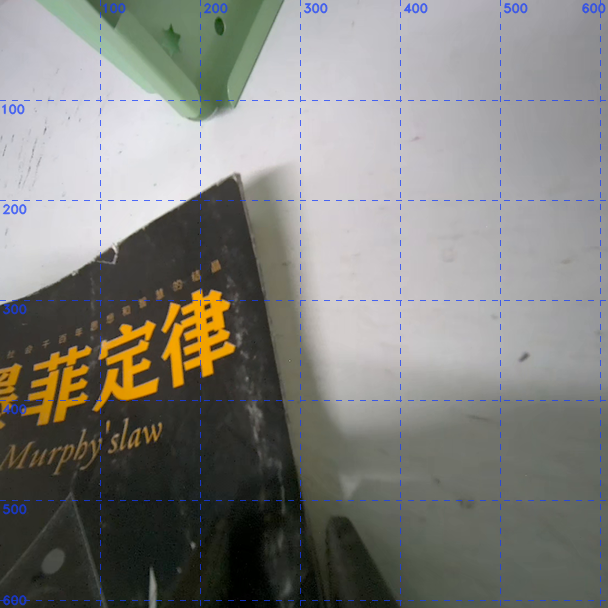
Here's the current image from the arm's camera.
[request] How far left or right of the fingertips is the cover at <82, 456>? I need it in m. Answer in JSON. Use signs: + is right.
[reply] {"right_m": -0.069}
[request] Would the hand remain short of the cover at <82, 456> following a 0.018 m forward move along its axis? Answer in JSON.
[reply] {"estimate": true}
